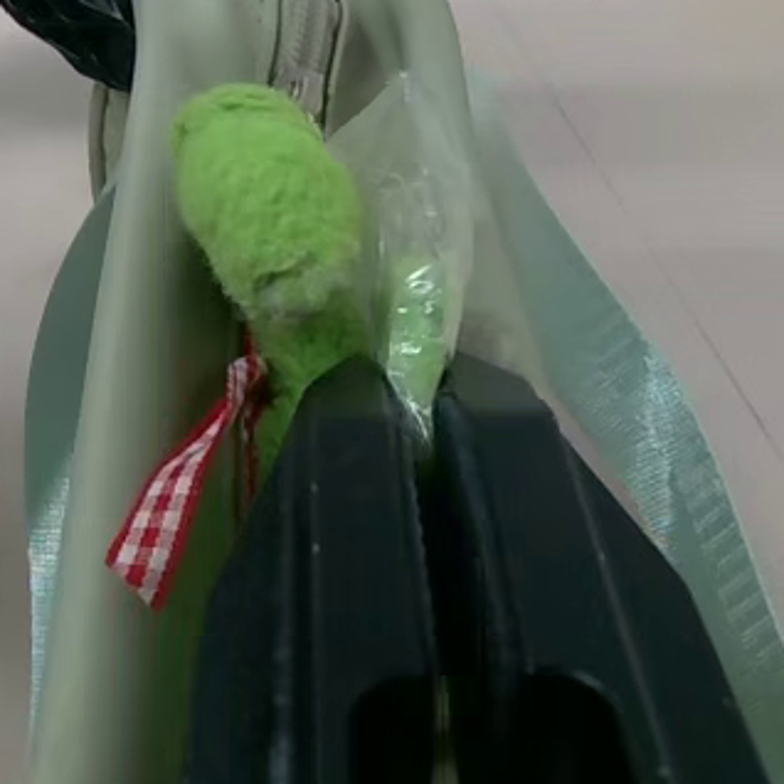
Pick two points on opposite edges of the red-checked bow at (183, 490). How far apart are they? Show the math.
Physical size ≈ 2.5 cm
Opposite edges: (131, 585), (257, 359)
Apparent size = √((257 - 131)² + (585 - 359)²) = 259 px
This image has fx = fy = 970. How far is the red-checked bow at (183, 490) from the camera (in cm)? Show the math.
Distance = focal length × physical size / apparent size = 970 × 2.5 / 259 = 9.4 cm
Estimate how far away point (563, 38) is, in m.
0.413
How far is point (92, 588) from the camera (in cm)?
8.7
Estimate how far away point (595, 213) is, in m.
0.344
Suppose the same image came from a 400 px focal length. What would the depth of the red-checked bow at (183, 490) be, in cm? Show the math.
Distance = focal length × physical size / apparent size = 400 × 2.5 / 259 = 3.9 cm
